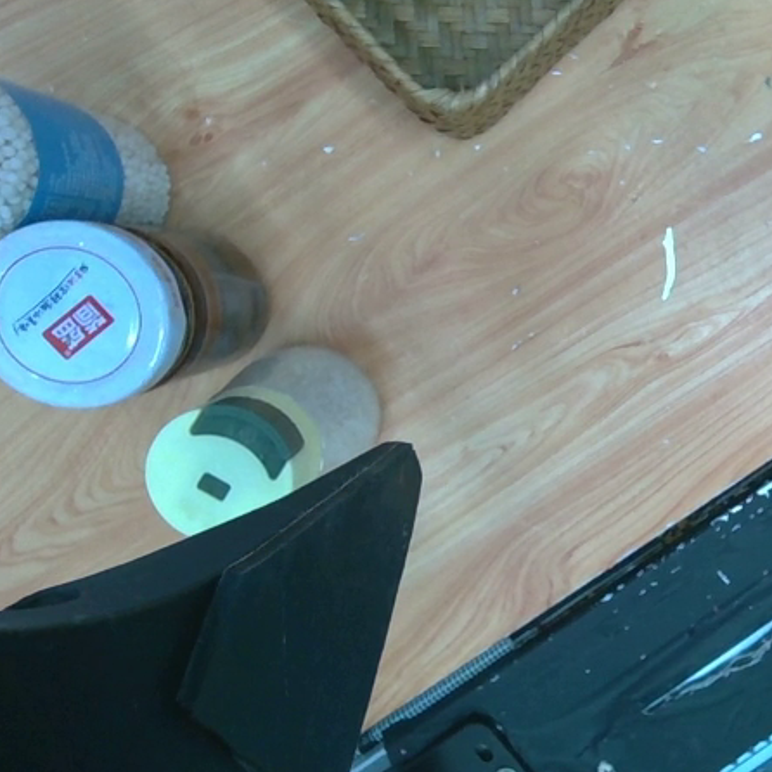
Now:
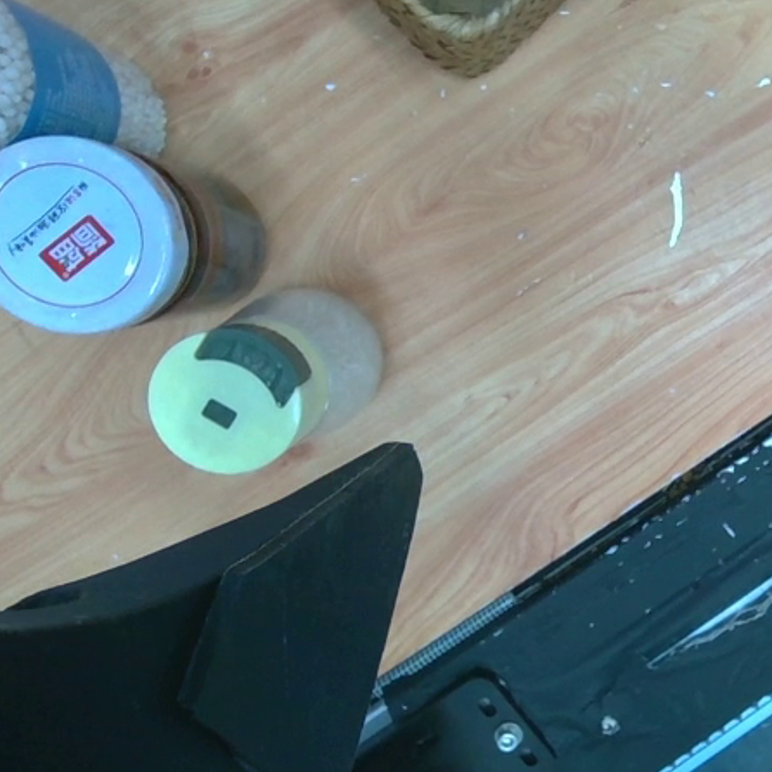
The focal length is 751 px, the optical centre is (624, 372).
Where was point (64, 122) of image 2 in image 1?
[68, 202]
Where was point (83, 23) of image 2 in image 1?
[91, 93]
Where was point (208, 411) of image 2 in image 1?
[203, 484]
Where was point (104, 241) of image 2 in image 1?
[104, 320]
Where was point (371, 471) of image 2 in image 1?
on the gripper
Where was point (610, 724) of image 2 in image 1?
[605, 769]
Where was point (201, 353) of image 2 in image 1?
[196, 429]
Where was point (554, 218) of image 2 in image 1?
[548, 274]
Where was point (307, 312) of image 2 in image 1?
[305, 372]
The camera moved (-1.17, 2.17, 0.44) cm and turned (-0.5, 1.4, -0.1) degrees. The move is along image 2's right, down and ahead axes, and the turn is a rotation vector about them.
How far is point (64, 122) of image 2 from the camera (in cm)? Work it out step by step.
Same point in image 1: (68, 202)
Lens distortion: too large to triangulate
Depth ~ 24.3 cm
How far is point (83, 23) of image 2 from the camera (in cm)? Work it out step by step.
Same point in image 1: (91, 93)
Lens distortion: too large to triangulate
Depth ~ 30.5 cm
